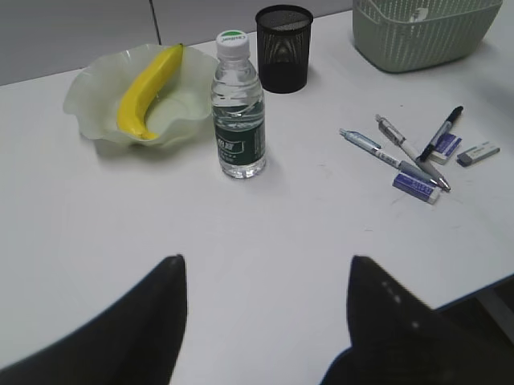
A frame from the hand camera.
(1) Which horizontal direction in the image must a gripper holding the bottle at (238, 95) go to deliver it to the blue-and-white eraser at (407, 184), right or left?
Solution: Right.
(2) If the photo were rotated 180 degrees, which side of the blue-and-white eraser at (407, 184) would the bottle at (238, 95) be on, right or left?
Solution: Right.
